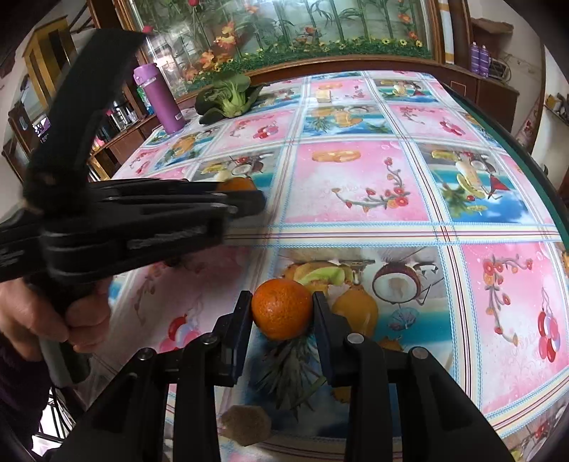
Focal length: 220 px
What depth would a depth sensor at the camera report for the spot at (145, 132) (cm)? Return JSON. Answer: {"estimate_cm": 116.1}
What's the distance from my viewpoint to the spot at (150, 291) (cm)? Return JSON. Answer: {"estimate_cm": 17.0}
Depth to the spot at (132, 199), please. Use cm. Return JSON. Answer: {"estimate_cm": 9.1}
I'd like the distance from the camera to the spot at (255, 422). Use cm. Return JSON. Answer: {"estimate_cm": 7.9}
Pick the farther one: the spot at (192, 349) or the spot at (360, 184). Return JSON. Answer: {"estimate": "spot at (360, 184)"}
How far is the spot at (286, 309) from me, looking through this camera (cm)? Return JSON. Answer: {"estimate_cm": 10.1}
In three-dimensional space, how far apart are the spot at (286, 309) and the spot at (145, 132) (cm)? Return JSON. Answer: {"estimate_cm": 161.8}
